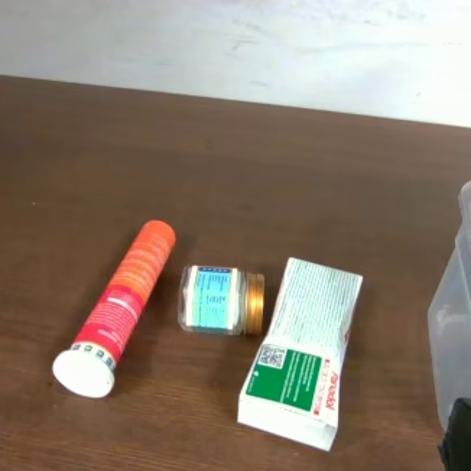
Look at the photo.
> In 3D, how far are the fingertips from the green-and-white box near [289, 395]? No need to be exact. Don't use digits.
fifteen centimetres
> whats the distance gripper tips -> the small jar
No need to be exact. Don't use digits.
nineteen centimetres
